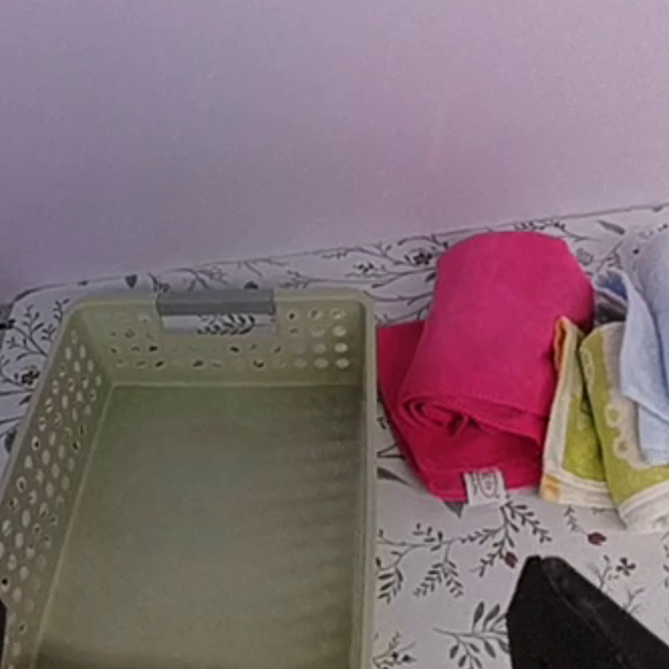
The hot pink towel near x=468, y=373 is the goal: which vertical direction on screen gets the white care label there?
up
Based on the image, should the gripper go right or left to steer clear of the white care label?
left
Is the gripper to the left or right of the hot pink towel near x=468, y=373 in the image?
left
